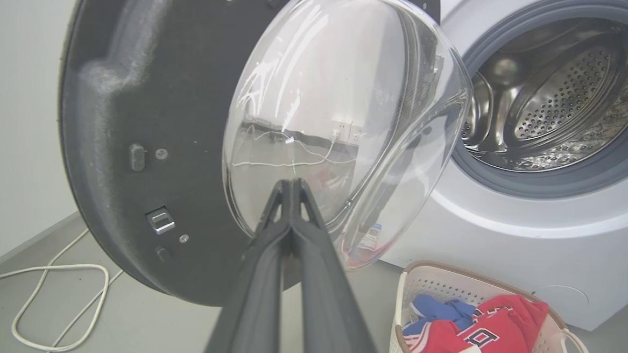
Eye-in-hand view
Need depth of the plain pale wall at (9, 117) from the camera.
53.7 centimetres

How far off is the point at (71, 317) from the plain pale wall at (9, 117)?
47.9 centimetres

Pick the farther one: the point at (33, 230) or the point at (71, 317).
the point at (33, 230)

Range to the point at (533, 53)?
69.6 centimetres

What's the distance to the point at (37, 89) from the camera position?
55.6 centimetres

